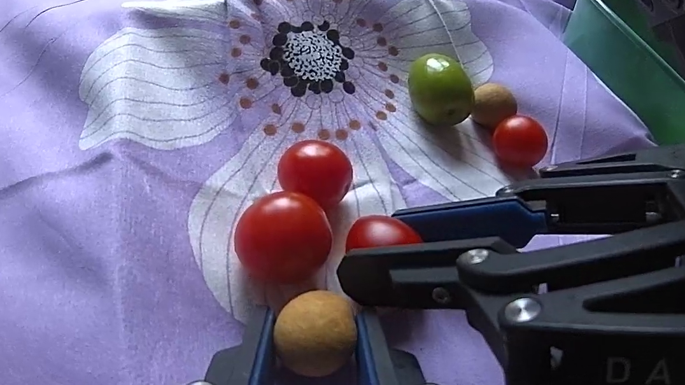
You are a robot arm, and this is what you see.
Tell me if the tomato near [284, 234] would slide into a 5 cm opening without touching the sides. Format: JSON
=> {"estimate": true}
Work out which of the green fruit near [440, 88] and the small tan round fruit near [316, 329] is closer to the camera. Format: JSON
=> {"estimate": "small tan round fruit"}
How far is the tomato near [284, 234] from me, looking through this camera in cm? Format: JSON
=> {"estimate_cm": 11.9}
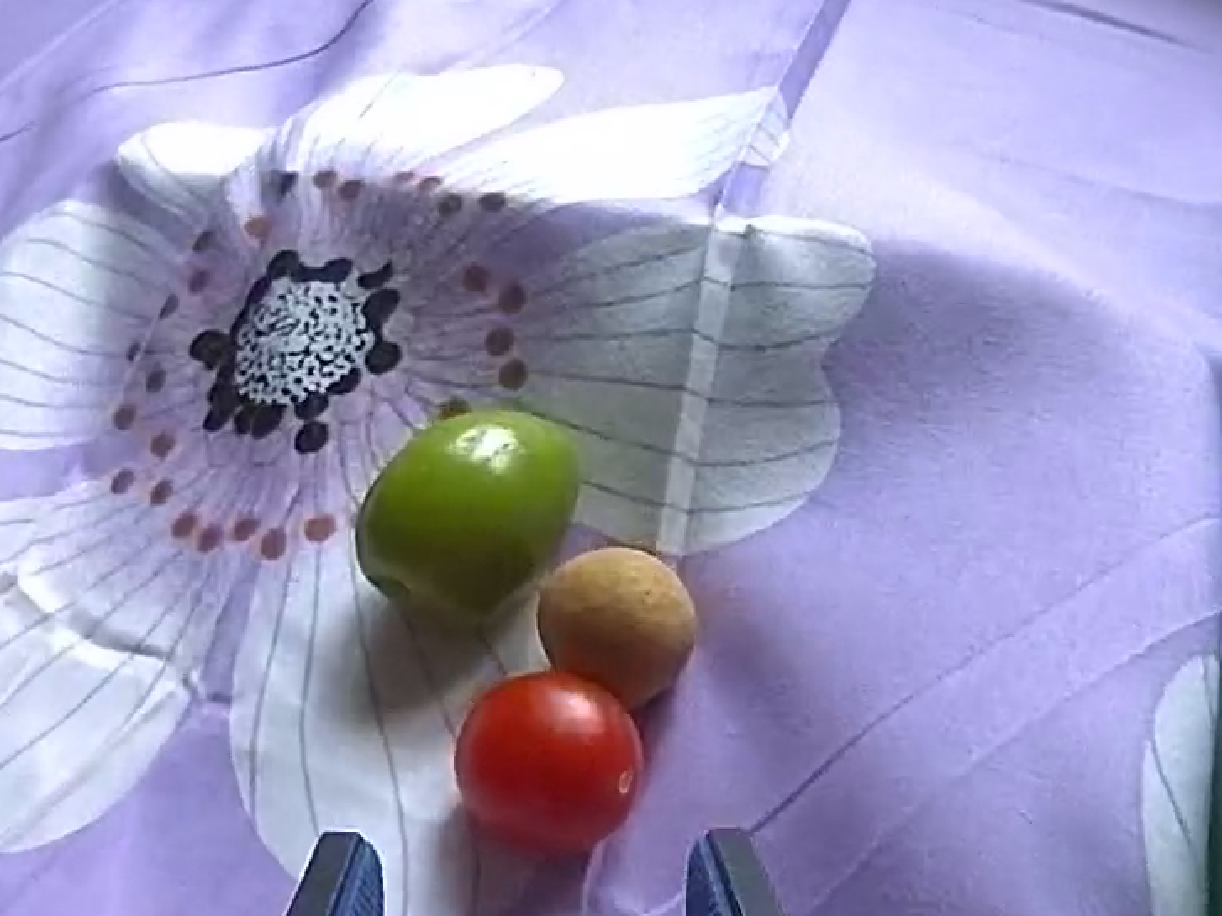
Tell me if the green fruit near [468, 511] would slide into a 6 cm opening without touching the sides. Format: JSON
=> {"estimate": true}
How far is the red tomato near [552, 747] from me, looking through this camera in cm? Format: JSON
=> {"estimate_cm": 14.8}
